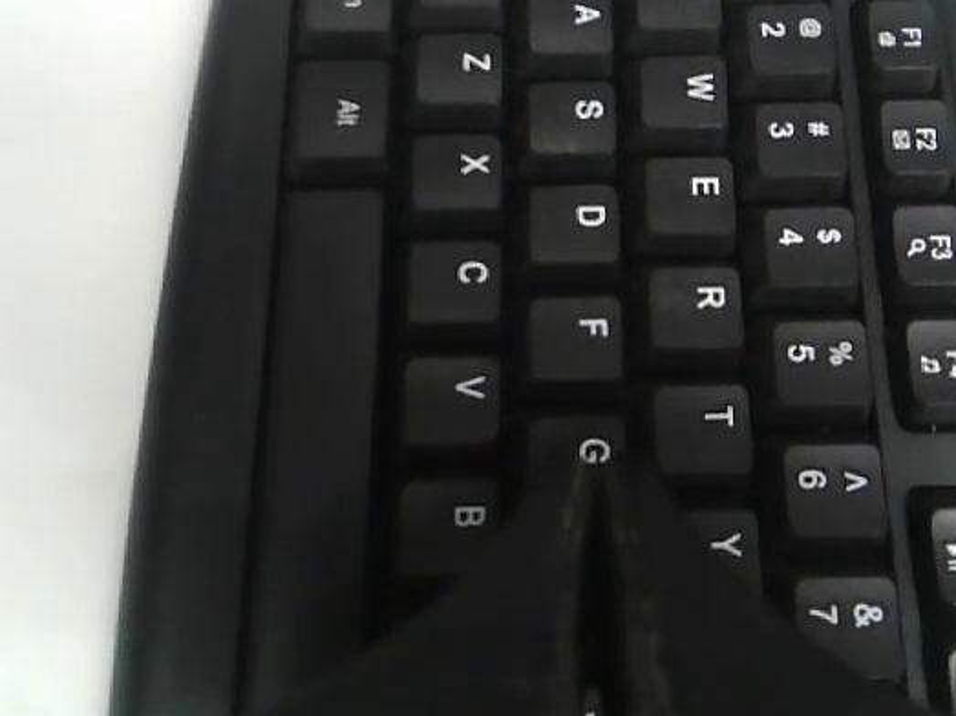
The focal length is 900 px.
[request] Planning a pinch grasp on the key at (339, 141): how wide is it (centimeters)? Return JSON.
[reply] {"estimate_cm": 1.6}
